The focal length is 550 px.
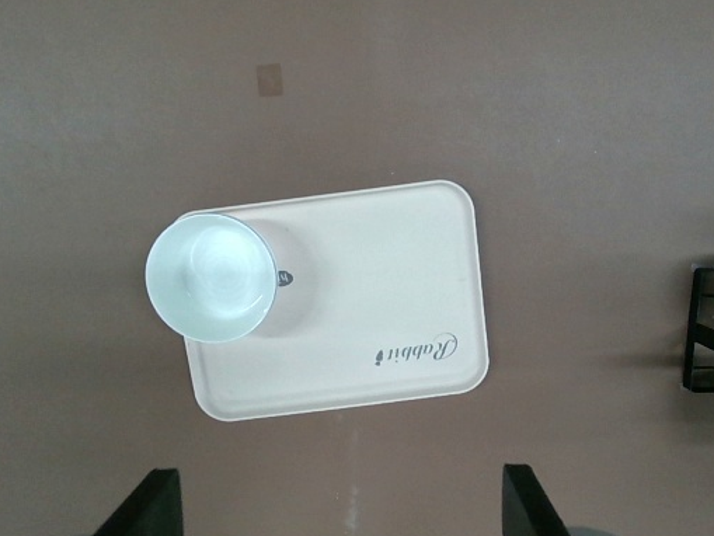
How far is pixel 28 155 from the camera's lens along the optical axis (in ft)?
1.81

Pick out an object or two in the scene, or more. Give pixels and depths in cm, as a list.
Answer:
- tray (375, 309): 55.9 cm

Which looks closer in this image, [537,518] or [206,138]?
[537,518]

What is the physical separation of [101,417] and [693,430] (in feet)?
2.09

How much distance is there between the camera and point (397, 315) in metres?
0.56

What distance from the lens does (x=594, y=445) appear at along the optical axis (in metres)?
0.57

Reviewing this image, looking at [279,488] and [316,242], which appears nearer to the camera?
[316,242]

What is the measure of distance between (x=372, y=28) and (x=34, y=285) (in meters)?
0.43

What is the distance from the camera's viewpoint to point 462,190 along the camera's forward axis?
1.759 feet

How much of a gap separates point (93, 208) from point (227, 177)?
0.461ft

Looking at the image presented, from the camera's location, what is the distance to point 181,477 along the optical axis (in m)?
0.59

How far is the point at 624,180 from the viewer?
0.53 meters

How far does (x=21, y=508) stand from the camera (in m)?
0.60

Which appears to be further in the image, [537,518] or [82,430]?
[82,430]

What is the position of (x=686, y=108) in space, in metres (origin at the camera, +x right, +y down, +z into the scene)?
(0.326, -0.158, 0.522)

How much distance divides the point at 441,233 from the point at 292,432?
26.3 centimetres

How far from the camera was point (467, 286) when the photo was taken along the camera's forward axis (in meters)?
0.55

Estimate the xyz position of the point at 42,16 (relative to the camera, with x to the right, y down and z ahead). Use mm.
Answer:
(-301, -242, 531)
